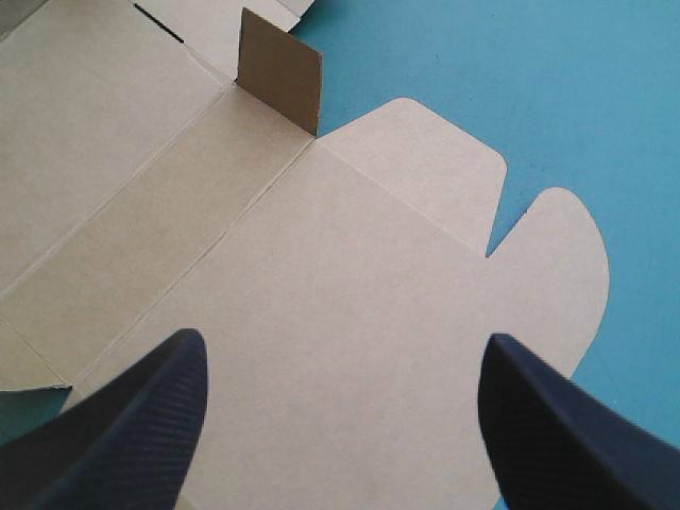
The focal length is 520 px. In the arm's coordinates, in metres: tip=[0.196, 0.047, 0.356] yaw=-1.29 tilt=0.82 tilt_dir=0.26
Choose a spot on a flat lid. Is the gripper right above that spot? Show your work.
Flat lid: at (351, 267)
Where the gripper would land: (323, 451)
Offset right in the picture ≈ 0.019 m
Offset up in the picture ≈ 0.140 m
Picture right, in the arm's axes = (cos(yaw), sin(yaw)) = (cos(-1.29), sin(-1.29)) = (0.277, -0.961)
Picture up, in the arm's axes = (-sin(yaw), cos(yaw)) = (0.961, 0.277)
Move = offset right × picture right + offset up × picture up = 0.019 × (0.277, -0.961) + 0.140 × (0.961, 0.277) = (0.140, 0.021) m
New position = tip + move = (0.196, 0.047) + (0.140, 0.021) = (0.336, 0.068) m
Distance to move = √(0.140² + 0.021²) = 0.142 m
Lined up (within 0.02 m)? 0.142 ≥ 0.02, so no
